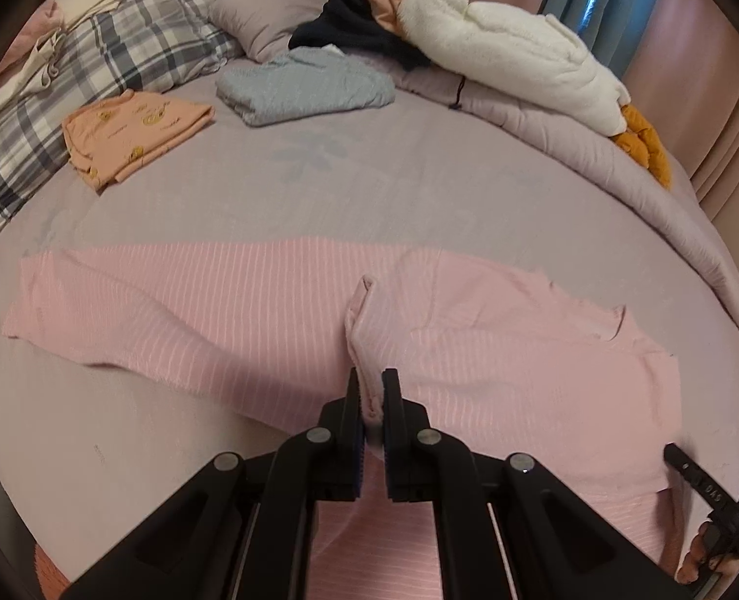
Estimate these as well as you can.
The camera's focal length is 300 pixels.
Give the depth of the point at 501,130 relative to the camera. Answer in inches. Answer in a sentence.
From where the picture was taken, the point at 501,130 is about 16.7 inches away.
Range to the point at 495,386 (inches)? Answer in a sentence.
The point at 495,386 appears at a camera distance of 6.8 inches.
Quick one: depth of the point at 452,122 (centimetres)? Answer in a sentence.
The camera sees the point at 452,122 at a depth of 39.4 centimetres.
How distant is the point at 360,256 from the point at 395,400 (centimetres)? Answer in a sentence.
Going straight from the point at 395,400 to the point at 360,256 covers 14.2 centimetres.
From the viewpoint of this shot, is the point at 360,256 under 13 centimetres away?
nope
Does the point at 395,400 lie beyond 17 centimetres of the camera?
nope
